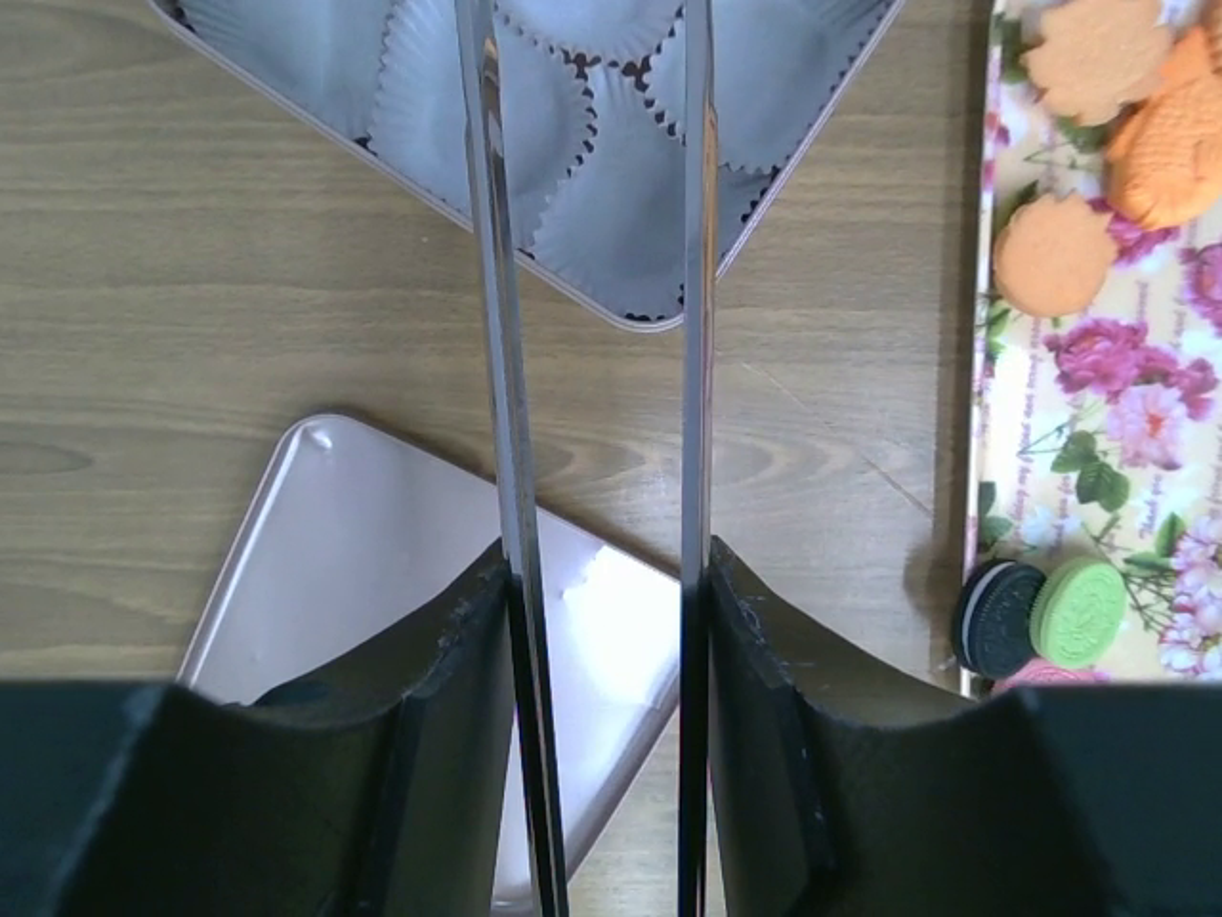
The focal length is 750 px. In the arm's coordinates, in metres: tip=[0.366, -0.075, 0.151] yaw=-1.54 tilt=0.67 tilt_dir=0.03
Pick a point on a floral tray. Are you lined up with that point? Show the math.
Floral tray: at (1096, 415)
Going straight down, the gripper lands at: (614, 433)
Offset right in the picture ≈ 0.182 m
Offset up in the picture ≈ 0.006 m
Picture right, in the arm's axes = (cos(yaw), sin(yaw)) = (cos(-1.54), sin(-1.54)) = (0.031, -1.000)
Picture up, in the arm's axes = (-sin(yaw), cos(yaw)) = (1.000, 0.031)
Move = offset right · picture right + offset up · picture up = 0.182 · (0.031, -1.000) + 0.006 · (1.000, 0.031) = (0.012, -0.182) m
New position = tip + move = (0.366, -0.075) + (0.012, -0.182) = (0.378, -0.257) m
Length of the move = √(0.012² + (-0.182)²) = 0.182 m
Lined up (within 0.02 m)? 0.182 ≥ 0.02, so no
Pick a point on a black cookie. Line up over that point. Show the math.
Black cookie: at (990, 629)
Going straight down, the gripper lands at: (614, 433)
Offset right in the picture ≈ 0.138 m
Offset up in the picture ≈ -0.069 m
Picture right, in the arm's axes = (cos(yaw), sin(yaw)) = (cos(-1.54), sin(-1.54)) = (0.031, -1.000)
Picture up, in the arm's axes = (-sin(yaw), cos(yaw)) = (1.000, 0.031)
Move = offset right · picture right + offset up · picture up = 0.138 · (0.031, -1.000) + (-0.069) · (1.000, 0.031) = (-0.065, -0.140) m
New position = tip + move = (0.366, -0.075) + (-0.065, -0.140) = (0.301, -0.215) m
Length of the move = √((-0.065)² + (-0.140)²) = 0.154 m
Lined up before the move (within 0.02 m)? 0.154 ≥ 0.02, so no
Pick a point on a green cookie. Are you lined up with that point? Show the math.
Green cookie: at (1083, 600)
Going straight down, the gripper lands at: (614, 433)
Offset right in the picture ≈ 0.178 m
Offset up in the picture ≈ -0.063 m
Picture right, in the arm's axes = (cos(yaw), sin(yaw)) = (cos(-1.54), sin(-1.54)) = (0.031, -1.000)
Picture up, in the arm's axes = (-sin(yaw), cos(yaw)) = (1.000, 0.031)
Move = offset right · picture right + offset up · picture up = 0.178 · (0.031, -1.000) + (-0.063) · (1.000, 0.031) = (-0.057, -0.180) m
New position = tip + move = (0.366, -0.075) + (-0.057, -0.180) = (0.309, -0.255) m
Length of the move = √((-0.057)² + (-0.180)²) = 0.189 m
Lined up (within 0.02 m)? 0.189 ≥ 0.02, so no
